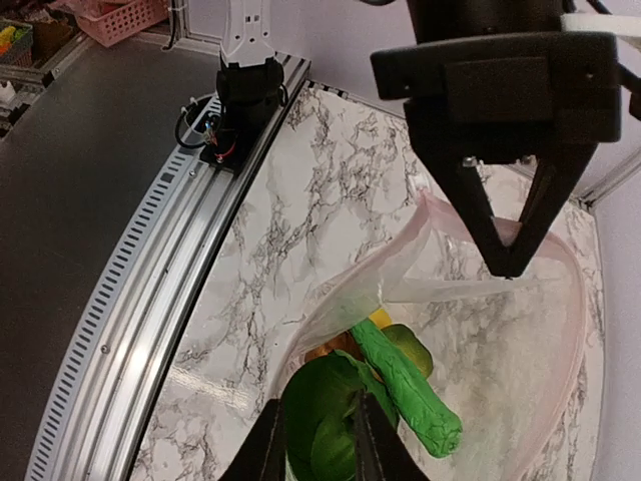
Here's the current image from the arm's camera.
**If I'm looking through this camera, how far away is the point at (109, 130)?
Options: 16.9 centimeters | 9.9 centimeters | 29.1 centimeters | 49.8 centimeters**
49.8 centimeters

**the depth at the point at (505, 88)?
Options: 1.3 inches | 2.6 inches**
2.6 inches

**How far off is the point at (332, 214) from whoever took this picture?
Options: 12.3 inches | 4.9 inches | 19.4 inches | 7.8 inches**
19.4 inches

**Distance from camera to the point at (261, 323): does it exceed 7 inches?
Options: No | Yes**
Yes

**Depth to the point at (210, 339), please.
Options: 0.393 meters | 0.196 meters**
0.393 meters

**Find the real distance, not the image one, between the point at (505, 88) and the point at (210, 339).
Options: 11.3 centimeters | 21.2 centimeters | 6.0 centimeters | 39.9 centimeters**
39.9 centimeters

